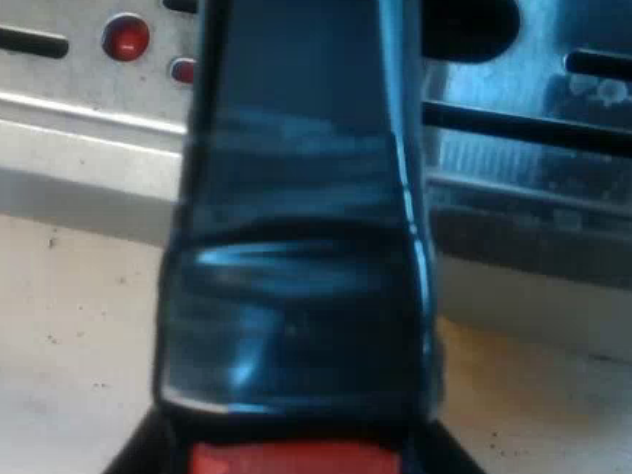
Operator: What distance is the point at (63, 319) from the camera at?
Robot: 24.4 cm
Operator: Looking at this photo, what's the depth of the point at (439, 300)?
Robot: 21.1 cm
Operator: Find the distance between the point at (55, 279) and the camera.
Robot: 24.6 cm
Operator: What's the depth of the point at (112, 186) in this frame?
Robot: 19.8 cm
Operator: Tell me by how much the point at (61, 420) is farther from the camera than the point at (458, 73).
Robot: 4.9 cm
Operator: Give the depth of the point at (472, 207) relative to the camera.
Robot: 18.3 cm
